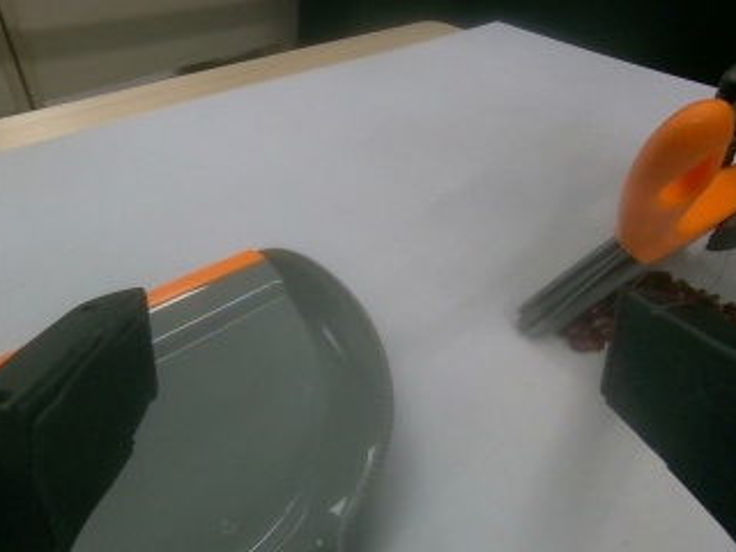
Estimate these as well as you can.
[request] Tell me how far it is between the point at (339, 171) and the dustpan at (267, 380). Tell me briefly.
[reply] roughly 0.178m
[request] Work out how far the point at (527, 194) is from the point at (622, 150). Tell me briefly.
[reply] roughly 0.121m
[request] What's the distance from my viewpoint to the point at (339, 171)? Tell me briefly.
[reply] Approximately 0.338m.
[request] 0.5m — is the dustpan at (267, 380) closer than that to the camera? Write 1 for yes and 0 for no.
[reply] 1
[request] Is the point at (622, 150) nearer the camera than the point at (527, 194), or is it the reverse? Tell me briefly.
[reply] Should be the point at (527, 194).
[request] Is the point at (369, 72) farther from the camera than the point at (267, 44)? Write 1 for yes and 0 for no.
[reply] 0
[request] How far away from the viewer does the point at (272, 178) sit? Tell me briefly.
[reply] The depth is 0.323m.
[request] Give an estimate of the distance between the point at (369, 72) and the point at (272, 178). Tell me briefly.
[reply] It's about 0.213m.
